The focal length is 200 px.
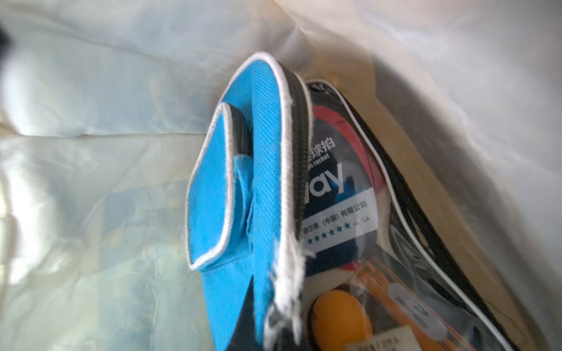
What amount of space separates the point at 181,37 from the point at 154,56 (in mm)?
21

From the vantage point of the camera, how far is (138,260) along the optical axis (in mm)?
203

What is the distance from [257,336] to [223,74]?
157 millimetres

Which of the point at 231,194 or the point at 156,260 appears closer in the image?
the point at 231,194

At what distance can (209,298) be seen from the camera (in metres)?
0.160

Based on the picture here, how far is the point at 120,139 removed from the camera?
0.161 metres

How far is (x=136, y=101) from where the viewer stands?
138 mm

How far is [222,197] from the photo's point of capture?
0.118m

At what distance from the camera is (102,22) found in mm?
97

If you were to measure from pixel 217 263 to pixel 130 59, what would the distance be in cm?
13.1

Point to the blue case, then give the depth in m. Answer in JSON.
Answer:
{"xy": [264, 182], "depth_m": 0.074}

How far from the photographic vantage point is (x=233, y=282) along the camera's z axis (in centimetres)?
12.5

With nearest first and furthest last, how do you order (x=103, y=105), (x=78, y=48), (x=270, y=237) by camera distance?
1. (x=270, y=237)
2. (x=78, y=48)
3. (x=103, y=105)

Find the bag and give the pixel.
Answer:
(91, 152)

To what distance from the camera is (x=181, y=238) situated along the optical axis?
0.227 m

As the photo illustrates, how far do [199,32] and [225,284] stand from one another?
153 mm

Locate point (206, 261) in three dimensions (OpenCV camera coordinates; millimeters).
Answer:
(-44, 57, 135)

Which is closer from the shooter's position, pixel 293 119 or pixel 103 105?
pixel 293 119

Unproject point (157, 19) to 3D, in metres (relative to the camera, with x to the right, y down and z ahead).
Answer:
(-0.061, -0.077, 0.105)

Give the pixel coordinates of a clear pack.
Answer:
(337,209)
